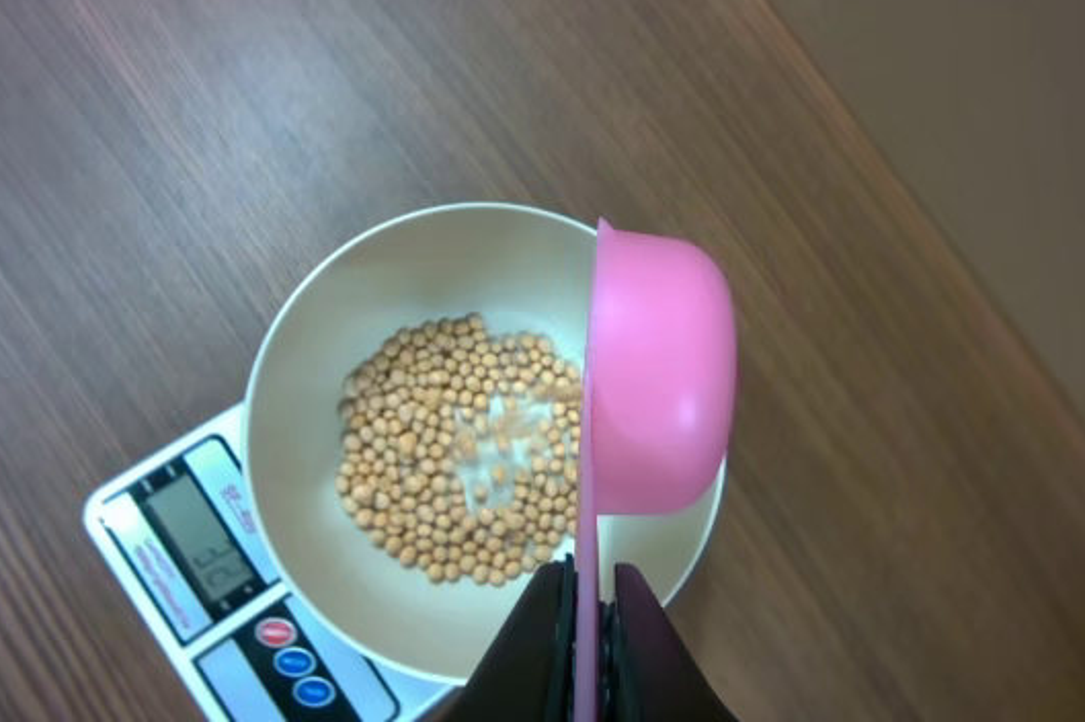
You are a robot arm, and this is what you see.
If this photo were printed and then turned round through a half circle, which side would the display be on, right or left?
right

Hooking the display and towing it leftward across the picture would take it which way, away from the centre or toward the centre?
away from the centre

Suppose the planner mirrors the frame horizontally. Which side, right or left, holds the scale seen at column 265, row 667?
right

